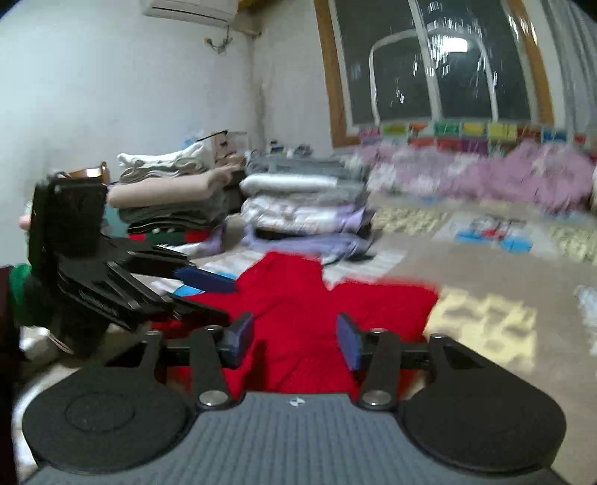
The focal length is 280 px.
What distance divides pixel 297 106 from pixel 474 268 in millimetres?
2037

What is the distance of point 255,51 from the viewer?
207.1 cm

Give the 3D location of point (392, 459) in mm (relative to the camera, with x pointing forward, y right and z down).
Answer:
(38, 18, 38)

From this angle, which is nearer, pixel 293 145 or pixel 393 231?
pixel 393 231

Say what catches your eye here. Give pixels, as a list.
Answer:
- red garment (317, 299)

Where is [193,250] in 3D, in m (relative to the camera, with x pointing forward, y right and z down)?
(0.551, -0.213, -0.003)

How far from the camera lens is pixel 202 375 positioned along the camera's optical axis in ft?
0.21

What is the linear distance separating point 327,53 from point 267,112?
0.76 m

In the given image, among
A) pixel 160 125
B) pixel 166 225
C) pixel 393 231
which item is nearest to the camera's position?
pixel 166 225

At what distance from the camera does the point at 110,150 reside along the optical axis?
140.6 cm

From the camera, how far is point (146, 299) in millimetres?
152

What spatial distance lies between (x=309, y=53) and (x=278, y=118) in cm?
62.6

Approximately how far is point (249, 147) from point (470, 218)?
1950mm

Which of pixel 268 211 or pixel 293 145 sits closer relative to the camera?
pixel 268 211

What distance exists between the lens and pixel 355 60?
1.58 meters

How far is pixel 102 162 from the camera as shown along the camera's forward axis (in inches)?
53.15

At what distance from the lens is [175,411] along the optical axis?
0.158 ft

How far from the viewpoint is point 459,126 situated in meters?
1.27
